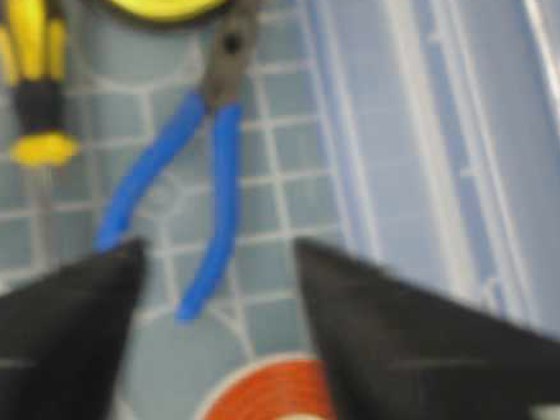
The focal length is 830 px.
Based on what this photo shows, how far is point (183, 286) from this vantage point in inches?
13.10

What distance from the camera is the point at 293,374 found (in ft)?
1.065

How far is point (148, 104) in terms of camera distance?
0.355 meters

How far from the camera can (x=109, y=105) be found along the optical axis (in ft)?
1.158

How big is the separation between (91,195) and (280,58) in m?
0.102

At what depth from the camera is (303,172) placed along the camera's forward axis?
35.3cm

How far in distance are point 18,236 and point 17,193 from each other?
0.019 metres

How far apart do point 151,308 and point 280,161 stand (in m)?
0.082

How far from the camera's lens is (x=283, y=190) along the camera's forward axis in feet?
1.145

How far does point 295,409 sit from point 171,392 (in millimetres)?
49

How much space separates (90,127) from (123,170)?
0.080 ft

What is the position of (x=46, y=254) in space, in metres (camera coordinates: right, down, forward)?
(-0.094, 0.018, 0.331)

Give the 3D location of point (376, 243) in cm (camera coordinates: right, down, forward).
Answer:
(3.8, 1.3, 32.9)

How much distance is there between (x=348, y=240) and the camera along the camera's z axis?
34.3 centimetres

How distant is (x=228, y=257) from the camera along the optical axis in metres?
0.331

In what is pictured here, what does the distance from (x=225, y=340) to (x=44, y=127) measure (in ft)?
0.363

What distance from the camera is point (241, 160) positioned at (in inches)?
13.81

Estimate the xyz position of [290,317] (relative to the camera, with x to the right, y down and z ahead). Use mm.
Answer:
(4, 43, 335)
